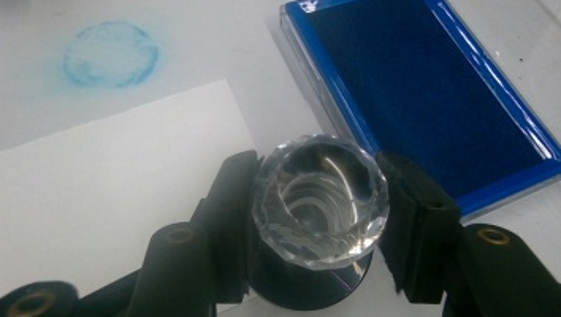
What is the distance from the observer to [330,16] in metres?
0.182

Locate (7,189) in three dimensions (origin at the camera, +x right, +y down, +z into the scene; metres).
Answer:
(-0.121, 0.014, 0.154)

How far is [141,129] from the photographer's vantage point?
6.60 inches

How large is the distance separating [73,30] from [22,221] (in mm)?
106

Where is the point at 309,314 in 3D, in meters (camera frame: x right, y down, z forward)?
(0.012, 0.063, 0.136)

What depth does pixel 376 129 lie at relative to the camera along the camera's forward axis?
6.12 inches

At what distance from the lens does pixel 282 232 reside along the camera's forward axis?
80 mm

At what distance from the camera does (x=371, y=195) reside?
84 mm

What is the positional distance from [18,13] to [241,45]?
125mm

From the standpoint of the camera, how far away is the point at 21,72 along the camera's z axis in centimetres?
17.9

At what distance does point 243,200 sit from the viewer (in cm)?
8.2

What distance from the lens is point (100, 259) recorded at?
14.3 cm

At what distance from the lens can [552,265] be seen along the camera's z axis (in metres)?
0.147

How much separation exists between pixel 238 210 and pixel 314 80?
111mm

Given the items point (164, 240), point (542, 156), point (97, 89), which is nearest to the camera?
point (164, 240)

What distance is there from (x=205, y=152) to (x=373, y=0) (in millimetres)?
121

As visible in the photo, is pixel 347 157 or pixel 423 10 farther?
pixel 423 10

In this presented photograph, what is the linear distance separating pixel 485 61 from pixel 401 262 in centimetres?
13.6

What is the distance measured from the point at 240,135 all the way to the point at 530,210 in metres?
0.141

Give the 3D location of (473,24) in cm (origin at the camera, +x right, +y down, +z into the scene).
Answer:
(11.4, -7.9, 20.2)

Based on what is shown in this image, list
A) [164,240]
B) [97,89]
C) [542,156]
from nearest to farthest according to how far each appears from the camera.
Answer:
[164,240] → [542,156] → [97,89]

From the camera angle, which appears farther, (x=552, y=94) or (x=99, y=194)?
(x=552, y=94)

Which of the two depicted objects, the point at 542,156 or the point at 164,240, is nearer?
the point at 164,240
